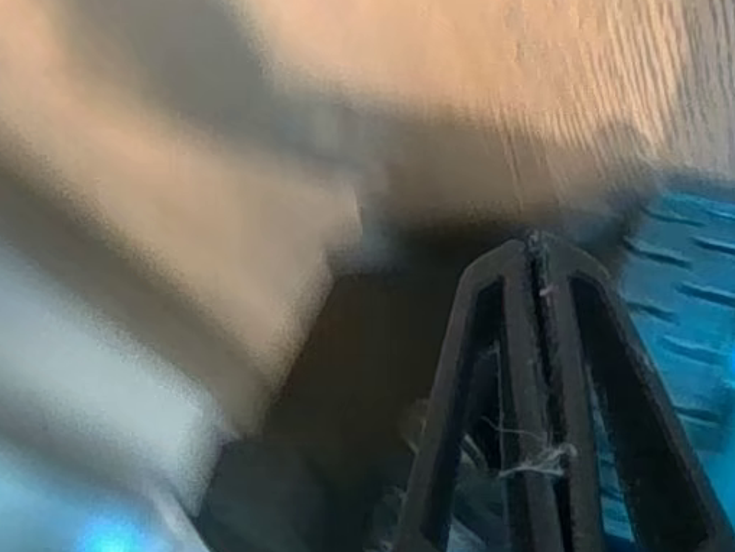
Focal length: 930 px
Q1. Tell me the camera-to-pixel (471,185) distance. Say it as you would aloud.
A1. Fifty-two centimetres.

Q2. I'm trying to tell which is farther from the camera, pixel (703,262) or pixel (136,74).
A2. Pixel (136,74).

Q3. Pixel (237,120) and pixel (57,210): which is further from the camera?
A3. Pixel (57,210).

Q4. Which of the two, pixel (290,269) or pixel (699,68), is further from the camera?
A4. Pixel (290,269).

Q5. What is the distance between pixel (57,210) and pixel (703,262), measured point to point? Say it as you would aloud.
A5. Sixty-three centimetres.

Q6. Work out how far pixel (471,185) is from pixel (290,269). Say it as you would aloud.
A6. Thirty-one centimetres.

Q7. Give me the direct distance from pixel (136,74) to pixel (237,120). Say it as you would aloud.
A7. Six centimetres.

